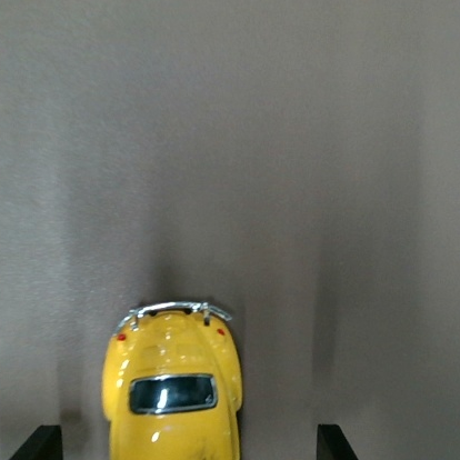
> In this image, how far are the gripper's fingertips from the car at (173, 432)?
4.3 cm
